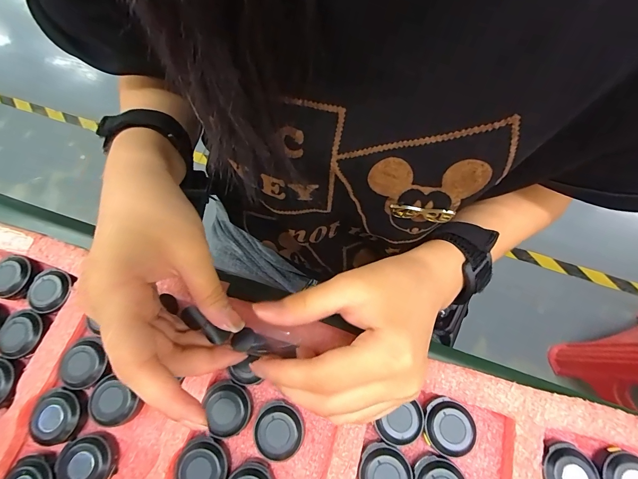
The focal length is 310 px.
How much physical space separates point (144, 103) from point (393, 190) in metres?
0.21

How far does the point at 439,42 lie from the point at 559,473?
226 millimetres

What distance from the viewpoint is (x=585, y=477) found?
0.551 ft

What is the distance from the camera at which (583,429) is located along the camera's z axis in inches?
7.03

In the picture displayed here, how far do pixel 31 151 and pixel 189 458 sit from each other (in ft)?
5.01

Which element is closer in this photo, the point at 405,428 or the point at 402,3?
the point at 402,3

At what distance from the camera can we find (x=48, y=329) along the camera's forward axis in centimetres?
20.4

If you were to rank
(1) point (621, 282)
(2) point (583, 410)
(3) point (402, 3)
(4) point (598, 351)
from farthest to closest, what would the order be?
(1) point (621, 282), (4) point (598, 351), (2) point (583, 410), (3) point (402, 3)

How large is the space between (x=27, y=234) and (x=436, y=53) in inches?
11.16

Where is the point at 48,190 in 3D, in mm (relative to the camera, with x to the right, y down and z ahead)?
(-969, -174, 1120)

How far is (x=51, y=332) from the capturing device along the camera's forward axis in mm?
202

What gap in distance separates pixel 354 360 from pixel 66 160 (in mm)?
1472

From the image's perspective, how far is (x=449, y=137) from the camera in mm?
141

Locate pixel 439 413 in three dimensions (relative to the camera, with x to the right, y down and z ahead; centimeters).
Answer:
(7.0, 10.2, 18.3)

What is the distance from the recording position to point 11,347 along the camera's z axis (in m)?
0.20

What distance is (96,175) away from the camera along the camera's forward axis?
120.1 cm

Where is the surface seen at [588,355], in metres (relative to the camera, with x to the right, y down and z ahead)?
(0.718, 0.309, 0.832)

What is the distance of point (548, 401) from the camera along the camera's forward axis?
0.602ft

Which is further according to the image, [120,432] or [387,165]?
[120,432]

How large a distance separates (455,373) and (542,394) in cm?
5.1

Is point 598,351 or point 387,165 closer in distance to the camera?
point 387,165

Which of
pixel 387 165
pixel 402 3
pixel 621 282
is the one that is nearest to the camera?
pixel 402 3

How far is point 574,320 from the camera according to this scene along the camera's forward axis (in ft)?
3.43
